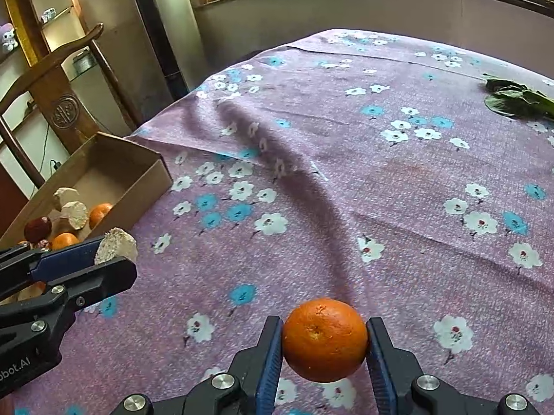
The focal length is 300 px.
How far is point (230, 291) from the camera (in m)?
0.198
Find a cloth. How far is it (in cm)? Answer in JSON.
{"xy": [349, 166], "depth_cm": 26.0}
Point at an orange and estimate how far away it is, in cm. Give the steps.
Pixel: (324, 333)
Opposite edges: (282, 339), (367, 339)
Span in pixels = 367 - 282 = 85 px
Physical span ≈ 3.2 cm
Depth = focal length · physical span / span in pixels = 300 · 3.2 / 85 = 11.3 cm
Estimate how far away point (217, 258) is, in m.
0.218
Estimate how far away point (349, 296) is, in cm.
17.7
